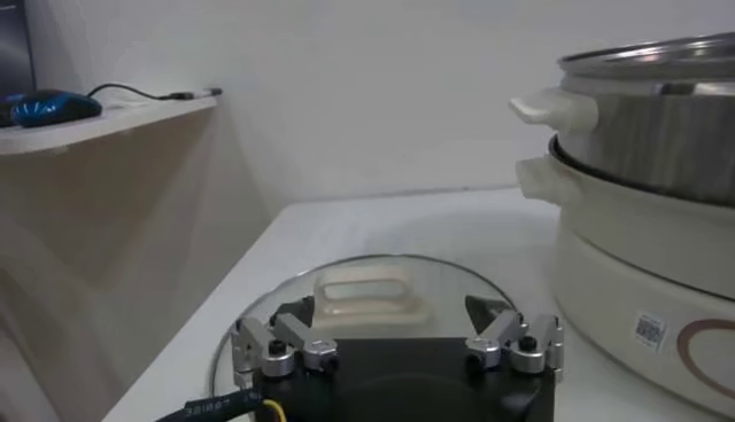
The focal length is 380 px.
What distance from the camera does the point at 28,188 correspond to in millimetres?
767

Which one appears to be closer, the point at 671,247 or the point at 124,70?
the point at 671,247

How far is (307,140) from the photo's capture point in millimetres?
667

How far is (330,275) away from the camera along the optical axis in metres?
0.33

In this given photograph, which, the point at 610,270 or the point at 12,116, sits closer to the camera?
the point at 610,270

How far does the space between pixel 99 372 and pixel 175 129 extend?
0.71 m

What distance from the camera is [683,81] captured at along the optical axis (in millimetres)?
192

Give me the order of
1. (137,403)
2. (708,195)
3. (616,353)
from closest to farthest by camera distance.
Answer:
(708,195) → (616,353) → (137,403)

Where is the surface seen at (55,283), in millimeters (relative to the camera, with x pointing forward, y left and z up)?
(855, 723, -159)

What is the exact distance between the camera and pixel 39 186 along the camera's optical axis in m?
0.76

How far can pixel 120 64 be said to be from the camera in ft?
2.16

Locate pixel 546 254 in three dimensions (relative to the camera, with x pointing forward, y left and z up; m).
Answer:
(0.444, -0.207, -0.047)

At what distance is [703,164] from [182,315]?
3.032 ft

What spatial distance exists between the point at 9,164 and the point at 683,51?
1.10 metres

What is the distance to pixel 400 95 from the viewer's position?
0.62 metres

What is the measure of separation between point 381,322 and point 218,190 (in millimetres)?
515

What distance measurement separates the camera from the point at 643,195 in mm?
221

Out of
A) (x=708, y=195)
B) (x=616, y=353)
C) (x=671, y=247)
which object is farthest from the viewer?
(x=616, y=353)

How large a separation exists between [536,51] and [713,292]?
0.46 meters

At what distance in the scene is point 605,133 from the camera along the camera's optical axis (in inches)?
9.50

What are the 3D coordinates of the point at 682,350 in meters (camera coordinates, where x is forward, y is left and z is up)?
(0.232, -0.194, -0.084)

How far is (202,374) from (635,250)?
0.35 metres
